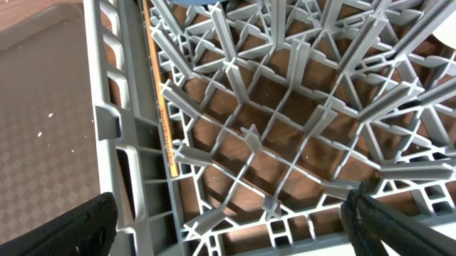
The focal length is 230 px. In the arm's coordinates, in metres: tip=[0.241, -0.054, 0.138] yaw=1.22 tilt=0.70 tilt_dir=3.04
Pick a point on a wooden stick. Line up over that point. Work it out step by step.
Wooden stick: pixel (152, 50)
Going straight down, the gripper lands at: (255, 196)
Gap right in the picture ≈ -0.116 m
Gap up in the picture ≈ 0.165 m
Picture right, in the arm's axes = (cos(yaw), sin(yaw)) = (cos(1.22), sin(1.22)) = (0.344, 0.939)
Picture up, in the arm's axes = (-sin(yaw), cos(yaw)) = (-0.939, 0.344)
Move = gap right * picture right + gap up * picture up = -0.116 * (0.344, 0.939) + 0.165 * (-0.939, 0.344) = (-0.195, -0.052) m
Target = tip + move = (0.241, -0.054) + (-0.195, -0.052) = (0.046, -0.106) m
Distance to move = sqrt((-0.195)^2 + (-0.052)^2) = 0.202 m
Already lined up (within 0.02 m)? 0.202 >= 0.02, so no
